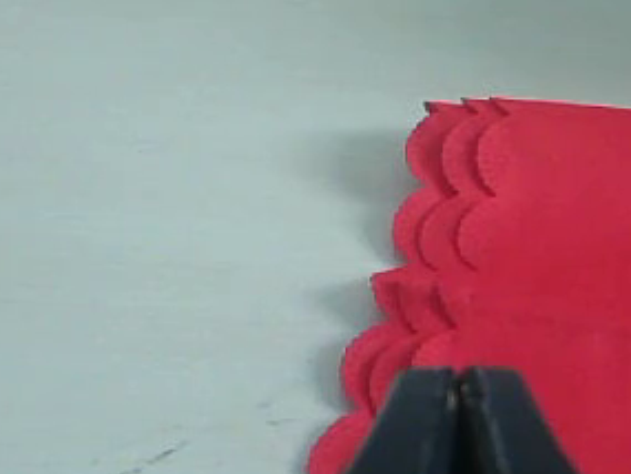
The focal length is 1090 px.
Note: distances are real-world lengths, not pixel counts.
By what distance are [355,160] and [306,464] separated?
15.5 cm

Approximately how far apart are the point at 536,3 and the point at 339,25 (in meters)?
0.106

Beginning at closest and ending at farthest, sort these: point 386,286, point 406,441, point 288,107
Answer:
1. point 406,441
2. point 386,286
3. point 288,107

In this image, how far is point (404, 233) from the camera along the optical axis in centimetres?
40.8

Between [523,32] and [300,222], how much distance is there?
0.181 meters

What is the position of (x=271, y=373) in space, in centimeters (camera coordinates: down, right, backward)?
(4.5, -1.4, -36.9)

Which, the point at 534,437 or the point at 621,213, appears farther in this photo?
the point at 621,213

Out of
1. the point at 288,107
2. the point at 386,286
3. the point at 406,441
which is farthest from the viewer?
the point at 288,107

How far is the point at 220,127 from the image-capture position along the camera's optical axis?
48.1cm

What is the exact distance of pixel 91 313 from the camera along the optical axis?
0.398 m

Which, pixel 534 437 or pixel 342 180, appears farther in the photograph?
pixel 342 180

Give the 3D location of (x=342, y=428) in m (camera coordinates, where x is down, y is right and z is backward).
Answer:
(0.059, 0.009, -0.347)

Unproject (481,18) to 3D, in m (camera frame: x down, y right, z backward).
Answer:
(-0.112, 0.084, -0.548)

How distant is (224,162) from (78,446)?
0.484 feet

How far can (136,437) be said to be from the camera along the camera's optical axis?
35.3 cm

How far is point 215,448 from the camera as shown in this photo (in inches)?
13.67

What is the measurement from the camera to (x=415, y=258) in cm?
39.9

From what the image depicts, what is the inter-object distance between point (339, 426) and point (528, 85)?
0.711 ft

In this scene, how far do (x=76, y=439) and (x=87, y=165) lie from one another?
0.145 meters

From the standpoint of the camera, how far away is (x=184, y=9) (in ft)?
1.857

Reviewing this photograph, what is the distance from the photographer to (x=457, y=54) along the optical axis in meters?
0.520

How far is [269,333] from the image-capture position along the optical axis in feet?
1.255
